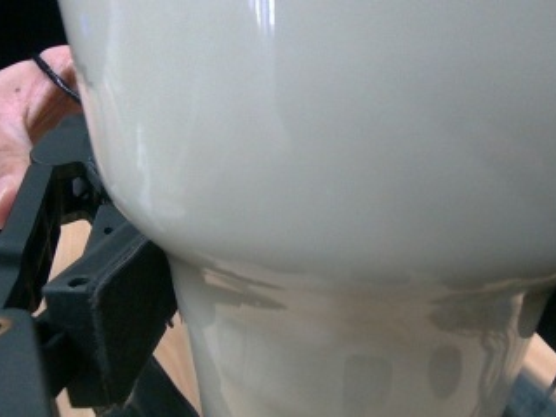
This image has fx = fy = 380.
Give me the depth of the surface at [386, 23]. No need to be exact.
Around 4 cm.

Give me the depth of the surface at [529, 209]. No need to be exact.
Around 4 cm.

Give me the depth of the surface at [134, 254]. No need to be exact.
Around 7 cm.

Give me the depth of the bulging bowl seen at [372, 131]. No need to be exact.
Around 4 cm.

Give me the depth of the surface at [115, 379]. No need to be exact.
Around 7 cm.

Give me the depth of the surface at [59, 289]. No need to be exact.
Around 6 cm.

